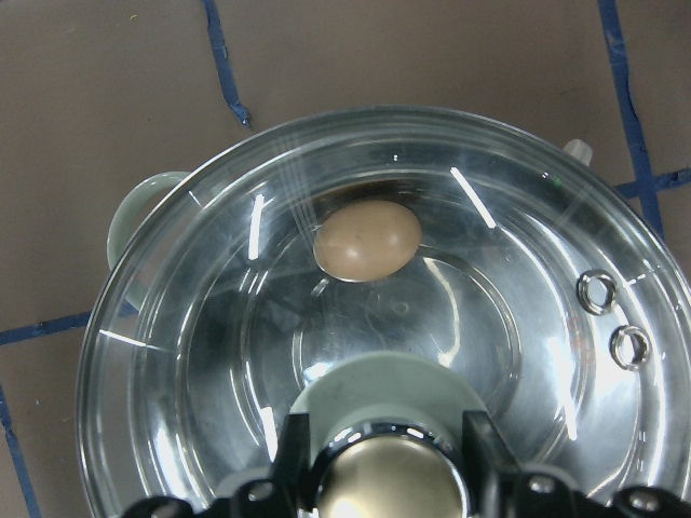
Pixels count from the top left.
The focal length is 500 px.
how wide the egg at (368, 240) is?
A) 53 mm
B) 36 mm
A

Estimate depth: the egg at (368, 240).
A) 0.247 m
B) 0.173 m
A

